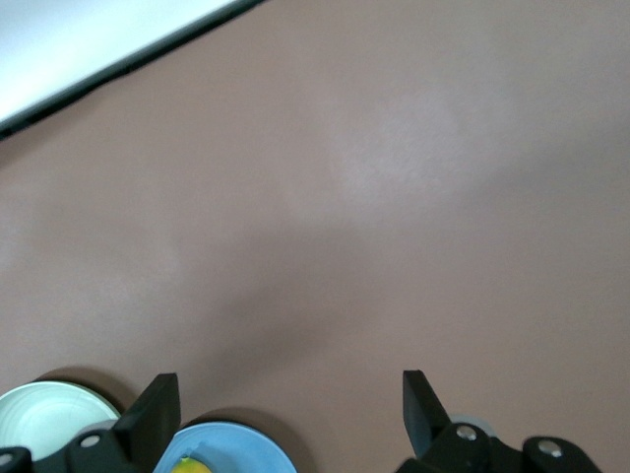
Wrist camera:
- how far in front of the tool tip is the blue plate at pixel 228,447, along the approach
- 268 mm
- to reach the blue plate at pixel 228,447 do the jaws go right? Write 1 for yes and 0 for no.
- 0
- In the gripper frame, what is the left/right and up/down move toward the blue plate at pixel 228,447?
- left by 93 mm / down by 225 mm
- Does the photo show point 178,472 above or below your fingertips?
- below
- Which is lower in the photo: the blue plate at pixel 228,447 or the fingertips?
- the blue plate at pixel 228,447
